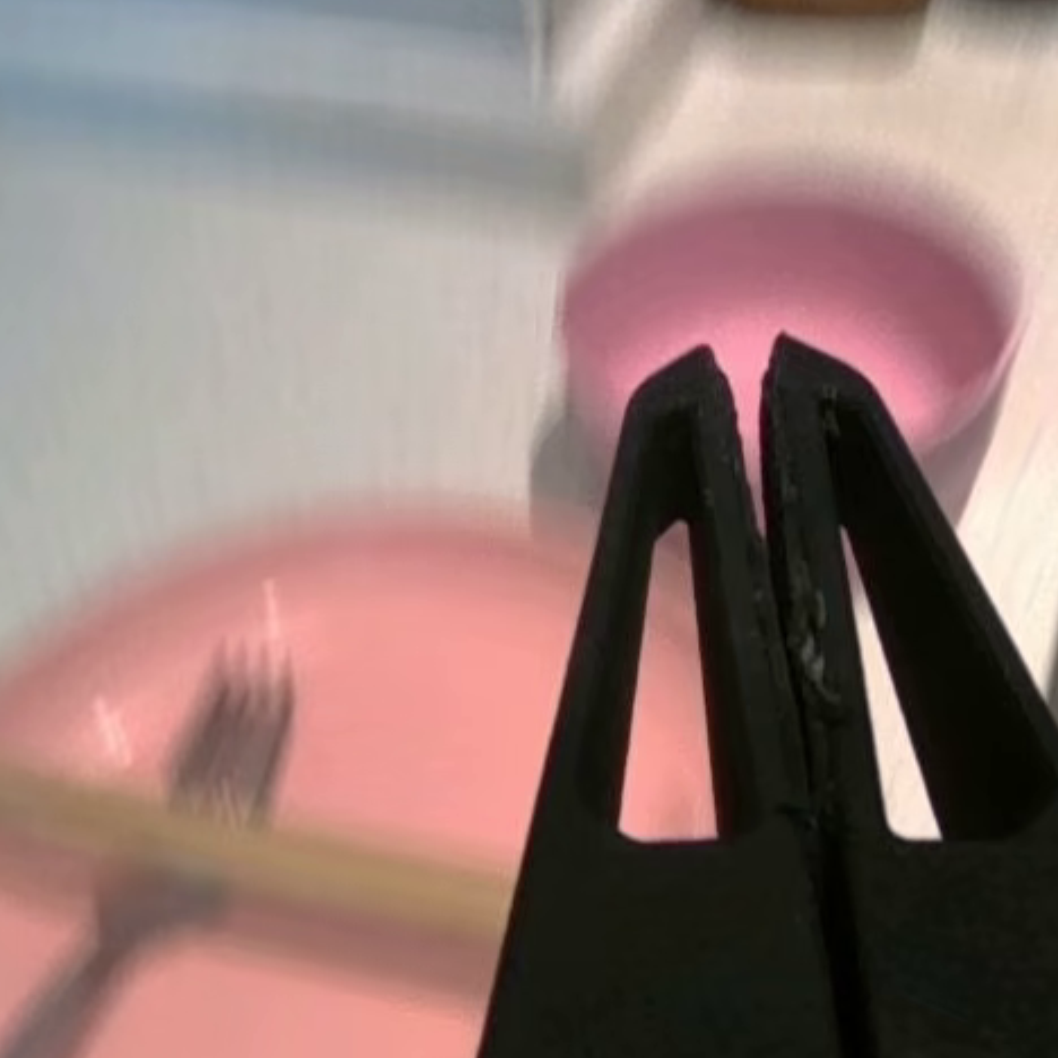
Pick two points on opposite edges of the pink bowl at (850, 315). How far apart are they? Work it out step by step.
True size ≈ 12.9 cm
Endpoints: (561, 330), (1015, 307)
Size in the image = √((1015 - 561)² + (330 - 307)²) = 455 px
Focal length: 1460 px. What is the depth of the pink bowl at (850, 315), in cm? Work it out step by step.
Depth = focal length · true size / size in the image = 1460 · 12.9 / 455 = 41.4 cm
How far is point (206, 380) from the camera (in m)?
0.486
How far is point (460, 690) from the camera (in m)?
0.366
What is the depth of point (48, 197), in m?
0.547
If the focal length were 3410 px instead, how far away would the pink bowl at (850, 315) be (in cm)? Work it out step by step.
Depth = focal length · true size / size in the image = 3410 · 12.9 / 455 = 96.7 cm
